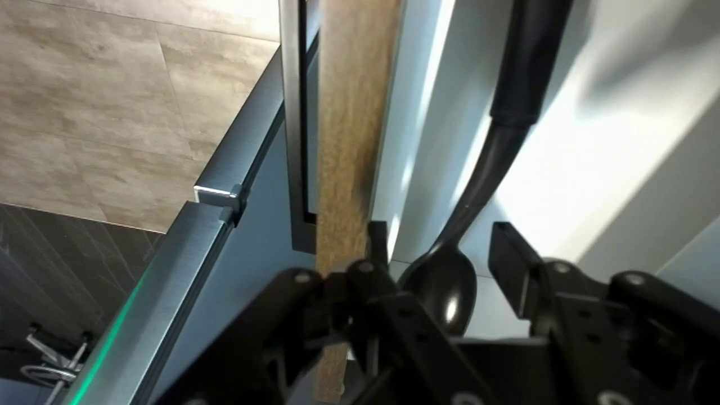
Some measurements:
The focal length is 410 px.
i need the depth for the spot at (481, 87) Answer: Close to 213 mm.
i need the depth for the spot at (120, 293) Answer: Close to 2201 mm.
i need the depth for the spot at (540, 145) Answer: Close to 230 mm.
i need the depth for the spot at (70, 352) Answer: Close to 2902 mm.
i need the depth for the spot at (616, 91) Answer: Close to 199 mm.
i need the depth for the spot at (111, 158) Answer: Close to 1423 mm.
